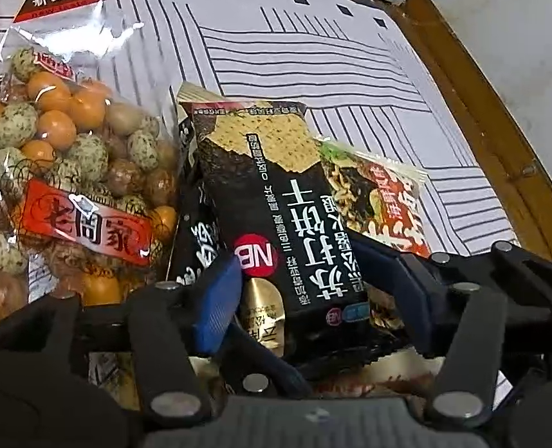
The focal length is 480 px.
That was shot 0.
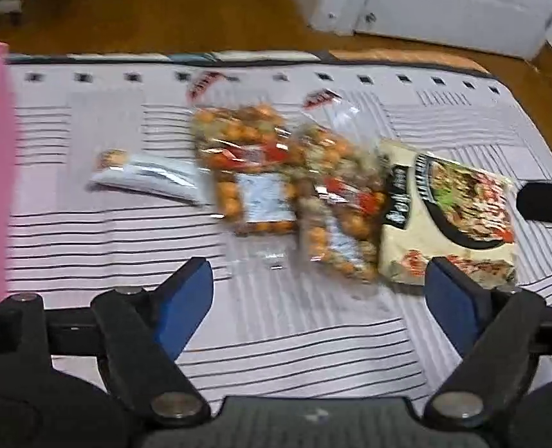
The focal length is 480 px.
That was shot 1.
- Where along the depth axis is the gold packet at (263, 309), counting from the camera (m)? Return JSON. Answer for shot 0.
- {"value_m": 0.155}
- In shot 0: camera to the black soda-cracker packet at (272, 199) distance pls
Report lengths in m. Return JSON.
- {"value_m": 0.184}
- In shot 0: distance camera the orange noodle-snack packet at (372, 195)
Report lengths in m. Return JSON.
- {"value_m": 0.227}
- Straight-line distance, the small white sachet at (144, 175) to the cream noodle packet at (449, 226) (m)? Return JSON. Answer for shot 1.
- {"value_m": 0.262}
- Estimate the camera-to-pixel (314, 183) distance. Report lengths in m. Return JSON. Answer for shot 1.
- {"value_m": 0.397}
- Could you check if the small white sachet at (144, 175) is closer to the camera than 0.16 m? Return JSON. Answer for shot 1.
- {"value": false}
